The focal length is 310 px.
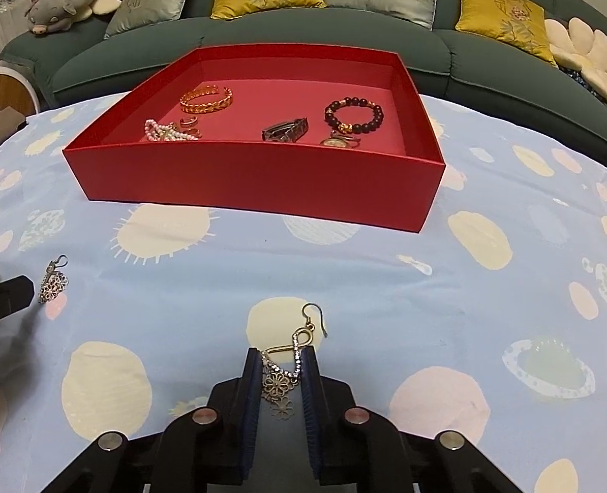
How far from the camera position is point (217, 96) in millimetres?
313

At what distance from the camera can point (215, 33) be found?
76.2 cm

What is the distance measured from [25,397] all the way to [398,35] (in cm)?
99.2

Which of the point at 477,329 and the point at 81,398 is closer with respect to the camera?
the point at 81,398

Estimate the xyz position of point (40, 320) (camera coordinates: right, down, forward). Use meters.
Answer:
(-0.154, 0.040, 0.132)

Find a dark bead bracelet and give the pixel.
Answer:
(354, 116)

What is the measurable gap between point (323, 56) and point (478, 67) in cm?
63.7

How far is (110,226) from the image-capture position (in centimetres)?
18.0

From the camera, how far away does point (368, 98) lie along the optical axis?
0.30 m

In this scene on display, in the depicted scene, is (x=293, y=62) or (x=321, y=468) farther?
(x=293, y=62)

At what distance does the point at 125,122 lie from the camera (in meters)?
0.23

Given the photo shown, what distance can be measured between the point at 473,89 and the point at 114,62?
3.632 feet

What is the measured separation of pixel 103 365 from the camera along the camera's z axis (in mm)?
119

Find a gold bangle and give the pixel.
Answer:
(206, 98)

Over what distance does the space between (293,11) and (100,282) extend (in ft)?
3.49

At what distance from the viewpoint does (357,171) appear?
15.4cm

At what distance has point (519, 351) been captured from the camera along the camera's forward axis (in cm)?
12.5

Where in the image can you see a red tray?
[249, 184]

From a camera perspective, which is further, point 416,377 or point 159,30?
point 159,30

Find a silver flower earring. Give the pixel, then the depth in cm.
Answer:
(282, 380), 12.0 cm

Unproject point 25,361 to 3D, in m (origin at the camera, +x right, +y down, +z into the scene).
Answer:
(-0.155, 0.061, 0.114)
